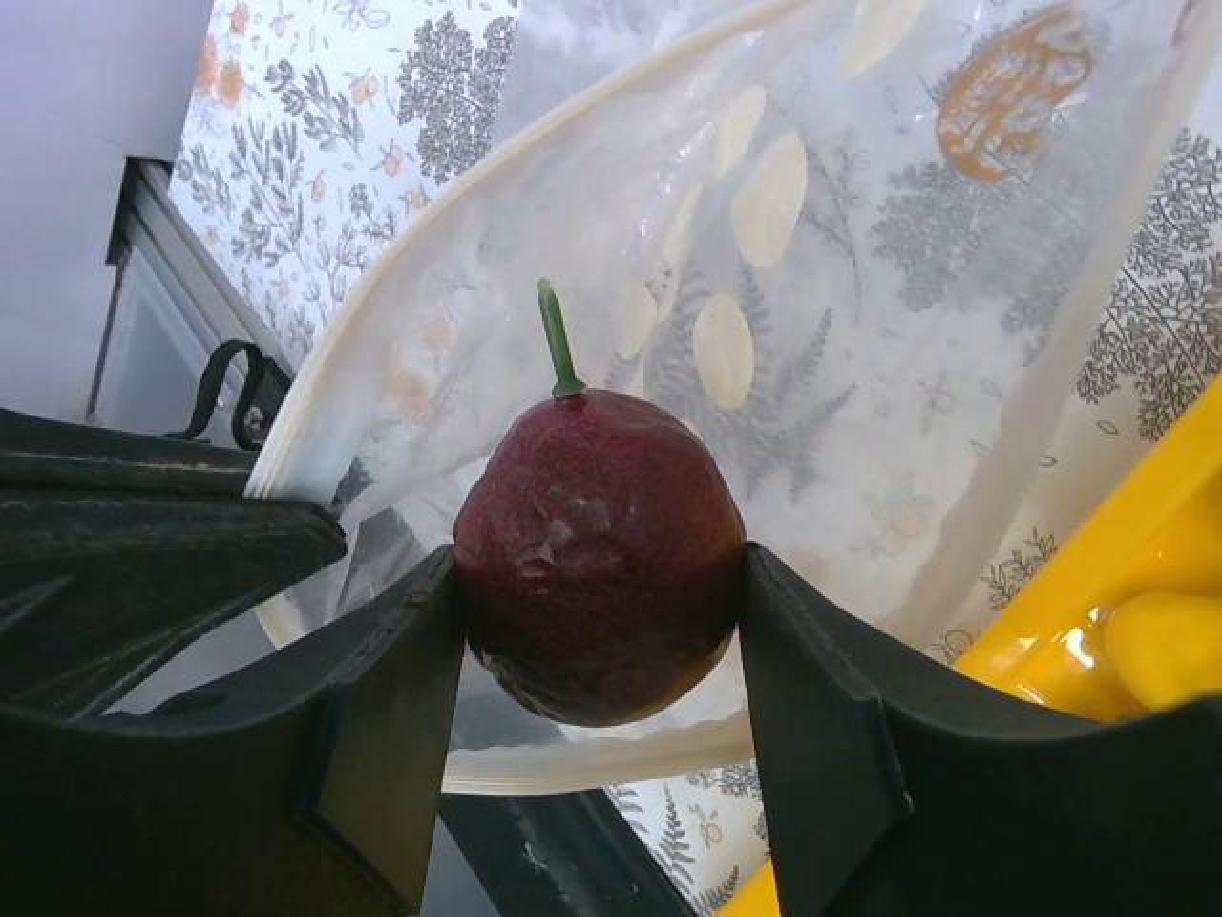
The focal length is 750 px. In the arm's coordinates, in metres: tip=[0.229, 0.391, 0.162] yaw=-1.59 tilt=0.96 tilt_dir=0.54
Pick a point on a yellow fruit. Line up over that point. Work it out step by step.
Yellow fruit: pixel (1159, 635)
Spot straight below the gripper: (857, 488)
Offset right in the image ≈ 0.090 m
Offset up in the image ≈ -0.026 m
Image right, in the arm's axes = (cos(yaw), sin(yaw)) = (cos(-1.59), sin(-1.59)) = (-0.019, -1.000)
Image up, in the arm's axes = (-sin(yaw), cos(yaw)) = (1.000, -0.019)
Move = offset right · image right + offset up · image up = 0.090 · (-0.019, -1.000) + (-0.026) · (1.000, -0.019) = (-0.028, -0.090) m
Goal = tip + move = (0.229, 0.391) + (-0.028, -0.090) = (0.201, 0.301) m
Distance to move = √((-0.028)² + (-0.090)²) = 0.094 m
Lined up to begin with (within 0.02 m)? 0.094 ≥ 0.02, so no
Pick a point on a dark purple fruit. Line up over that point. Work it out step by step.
Dark purple fruit: pixel (600, 539)
Spot straight below the gripper: (857, 488)
Offset right in the image ≈ 0.019 m (measured parallel to the ground, though from here the point appears left of the landing spot)
Offset up in the image ≈ 0.011 m (measured parallel to the ground, though from here the point appears below the landing spot)
Image right, in the arm's axes = (cos(yaw), sin(yaw)) = (cos(-1.59), sin(-1.59)) = (-0.019, -1.000)
Image up, in the arm's axes = (-sin(yaw), cos(yaw)) = (1.000, -0.019)
Move = offset right · image right + offset up · image up = 0.019 · (-0.019, -1.000) + 0.011 · (1.000, -0.019) = (0.011, -0.019) m
Goal = tip + move = (0.229, 0.391) + (0.011, -0.019) = (0.240, 0.372) m
Distance to move = √(0.011² + (-0.019)²) = 0.022 m
Lined up to begin with (within 0.02 m)? 0.022 ≥ 0.02, so no
